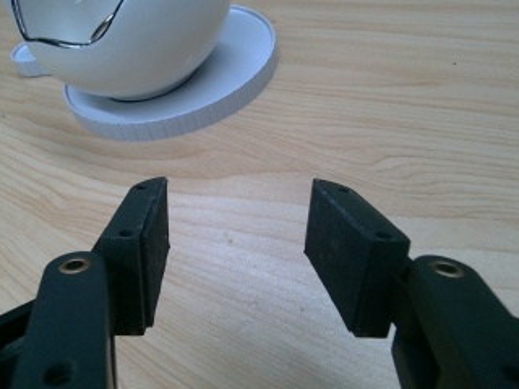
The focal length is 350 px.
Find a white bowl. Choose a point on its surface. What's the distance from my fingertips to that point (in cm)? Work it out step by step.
Where the fingertips would meet: at (237, 221), depth ≈ 11.2 cm
White bowl: at (120, 47), depth ≈ 18.2 cm
Ahead = object depth - fingertip depth = 18.2 - 11.2 = 7.0 cm
Right of the fingertips ≈ -5.5 cm
Down from the fingertips ≈ -8.5 cm
Distance = √(ahead² + right² + down²) = √(7.0² + (-5.5)² + (-8.5)²) = 12.3 cm
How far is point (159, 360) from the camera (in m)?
0.144
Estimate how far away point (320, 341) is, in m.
0.137
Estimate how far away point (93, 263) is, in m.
0.071
